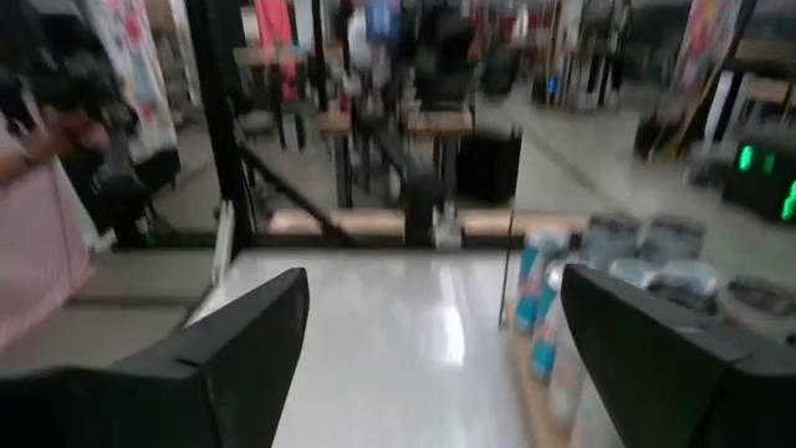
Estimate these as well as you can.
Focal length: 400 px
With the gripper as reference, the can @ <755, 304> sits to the right.
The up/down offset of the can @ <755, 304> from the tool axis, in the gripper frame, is 12.5 cm down.
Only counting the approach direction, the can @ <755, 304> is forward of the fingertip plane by 19.2 cm.
